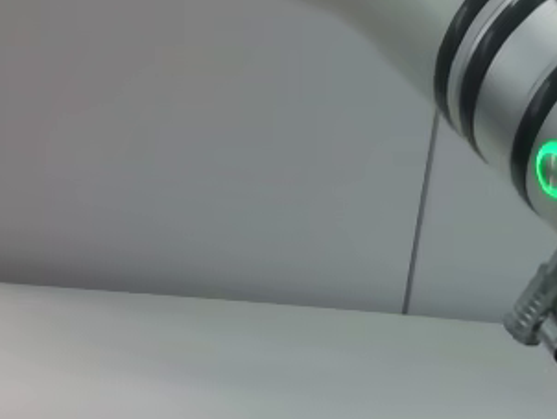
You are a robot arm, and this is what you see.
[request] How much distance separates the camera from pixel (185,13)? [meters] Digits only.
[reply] 0.841
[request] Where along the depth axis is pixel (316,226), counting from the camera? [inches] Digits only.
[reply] 35.4
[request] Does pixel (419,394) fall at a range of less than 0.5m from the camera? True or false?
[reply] false
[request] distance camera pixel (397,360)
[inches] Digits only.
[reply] 31.4
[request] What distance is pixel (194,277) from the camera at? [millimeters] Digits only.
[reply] 901
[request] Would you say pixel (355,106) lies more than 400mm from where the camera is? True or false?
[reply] true
